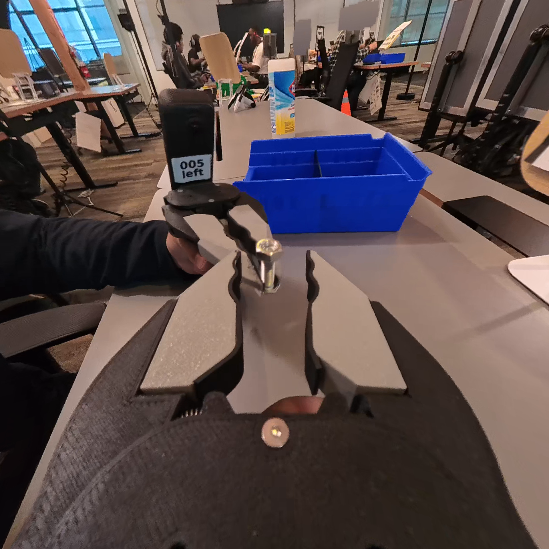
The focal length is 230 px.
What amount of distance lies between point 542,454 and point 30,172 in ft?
8.254

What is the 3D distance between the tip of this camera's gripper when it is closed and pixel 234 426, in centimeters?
11.3

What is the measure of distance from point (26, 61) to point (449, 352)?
9.407 ft

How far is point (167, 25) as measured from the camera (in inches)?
95.39

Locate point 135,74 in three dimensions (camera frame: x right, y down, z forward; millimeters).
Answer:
(-2887, -4157, 4780)

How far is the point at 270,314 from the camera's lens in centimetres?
28.9

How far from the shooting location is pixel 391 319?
0.085 metres

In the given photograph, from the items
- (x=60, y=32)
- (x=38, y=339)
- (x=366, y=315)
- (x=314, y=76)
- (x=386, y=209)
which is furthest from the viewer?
(x=314, y=76)

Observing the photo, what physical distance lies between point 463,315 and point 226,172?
0.610 meters

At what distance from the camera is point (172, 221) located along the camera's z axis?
201 mm

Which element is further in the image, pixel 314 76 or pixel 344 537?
pixel 314 76

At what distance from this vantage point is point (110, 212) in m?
2.023

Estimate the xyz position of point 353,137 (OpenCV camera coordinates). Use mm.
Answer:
(162, -278, 470)

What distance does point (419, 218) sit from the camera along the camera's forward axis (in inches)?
16.50

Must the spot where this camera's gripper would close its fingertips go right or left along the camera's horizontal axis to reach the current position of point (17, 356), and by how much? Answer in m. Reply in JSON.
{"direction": "left", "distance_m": 0.453}

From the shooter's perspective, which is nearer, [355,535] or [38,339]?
[355,535]

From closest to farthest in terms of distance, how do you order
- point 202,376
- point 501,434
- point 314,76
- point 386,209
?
1. point 202,376
2. point 501,434
3. point 386,209
4. point 314,76

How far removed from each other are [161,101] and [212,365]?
0.213m

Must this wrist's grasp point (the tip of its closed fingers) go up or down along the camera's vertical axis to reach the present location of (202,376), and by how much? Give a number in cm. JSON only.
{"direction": "down", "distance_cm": 4.3}

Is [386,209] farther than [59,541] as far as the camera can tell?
Yes

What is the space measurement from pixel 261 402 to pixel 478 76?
108.8 centimetres

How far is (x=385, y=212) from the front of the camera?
36.5cm

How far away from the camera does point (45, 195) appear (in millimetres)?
2536

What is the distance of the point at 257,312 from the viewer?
293 millimetres

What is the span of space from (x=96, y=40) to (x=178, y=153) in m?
7.000

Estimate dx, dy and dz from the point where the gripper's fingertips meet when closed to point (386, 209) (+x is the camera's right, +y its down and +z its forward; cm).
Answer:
(17.5, -8.7, 20.7)

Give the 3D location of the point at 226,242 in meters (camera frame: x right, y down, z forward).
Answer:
(-0.038, -0.025, 0.180)
